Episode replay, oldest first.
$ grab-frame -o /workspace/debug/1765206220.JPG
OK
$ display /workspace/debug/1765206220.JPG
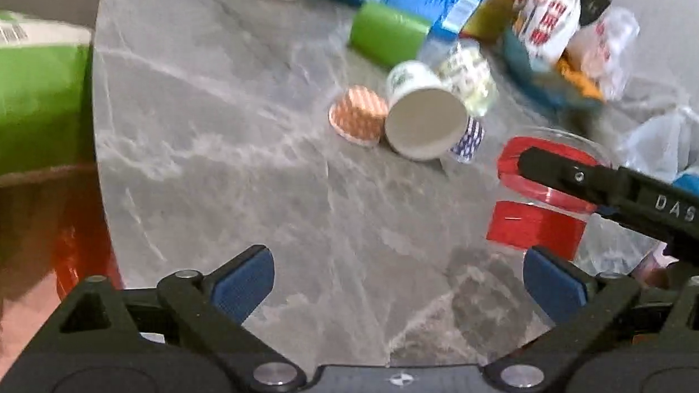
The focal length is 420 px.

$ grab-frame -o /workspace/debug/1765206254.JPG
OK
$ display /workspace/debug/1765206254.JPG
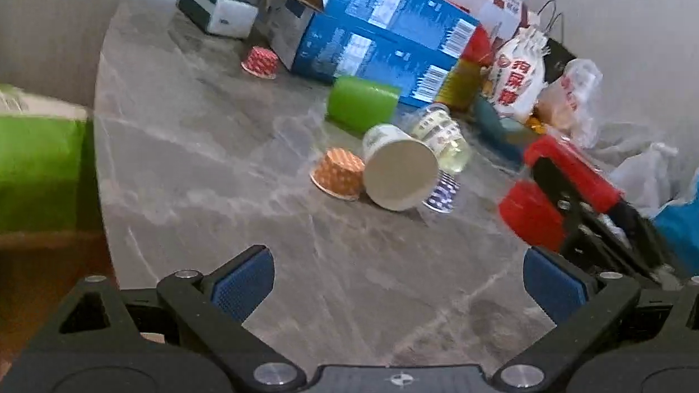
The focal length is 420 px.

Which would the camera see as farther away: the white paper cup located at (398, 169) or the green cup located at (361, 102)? That would be the green cup.
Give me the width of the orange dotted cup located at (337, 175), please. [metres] Around 0.045 metres across.
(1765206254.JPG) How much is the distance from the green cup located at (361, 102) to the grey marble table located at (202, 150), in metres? Close to 0.222 metres.
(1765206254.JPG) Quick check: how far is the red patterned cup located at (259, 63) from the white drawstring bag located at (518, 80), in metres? 0.455 metres or so.
